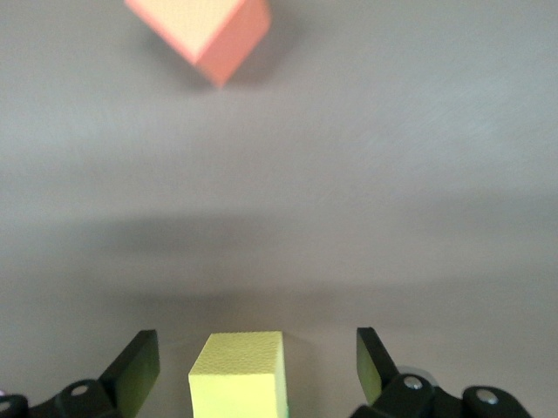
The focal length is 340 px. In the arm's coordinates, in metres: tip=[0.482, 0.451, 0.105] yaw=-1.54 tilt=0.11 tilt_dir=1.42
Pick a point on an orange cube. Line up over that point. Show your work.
Orange cube: at (210, 36)
Spot straight below the gripper: (280, 271)
Error right in the picture: about -0.032 m
Error up in the picture: about 0.158 m
Picture right, in the arm's axes = (cos(yaw), sin(yaw)) = (cos(-1.54), sin(-1.54)) = (0.031, -1.000)
Picture up, in the arm's axes = (-sin(yaw), cos(yaw)) = (1.000, 0.031)
Move = error right * picture right + error up * picture up = -0.032 * (0.031, -1.000) + 0.158 * (1.000, 0.031) = (0.157, 0.037) m
Target = tip + move = (0.482, 0.451) + (0.157, 0.037) = (0.639, 0.488) m
Length of the move = sqrt(0.157^2 + 0.037^2) = 0.161 m
Already lined up (within 0.02 m)? 0.161 >= 0.02, so no
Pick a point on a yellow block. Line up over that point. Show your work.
Yellow block: at (240, 375)
Spot straight below the gripper: (280, 271)
Error right in the picture: about -0.019 m
Error up in the picture: about -0.048 m
Picture right, in the arm's axes = (cos(yaw), sin(yaw)) = (cos(-1.54), sin(-1.54)) = (0.031, -1.000)
Picture up, in the arm's axes = (-sin(yaw), cos(yaw)) = (1.000, 0.031)
Move = error right * picture right + error up * picture up = -0.019 * (0.031, -1.000) + (-0.048) * (1.000, 0.031) = (-0.049, 0.018) m
Target = tip + move = (0.482, 0.451) + (-0.049, 0.018) = (0.433, 0.469) m
Length of the move = sqrt((-0.049)^2 + 0.018^2) = 0.052 m
Already lined up (within 0.02 m)? 0.052 >= 0.02, so no
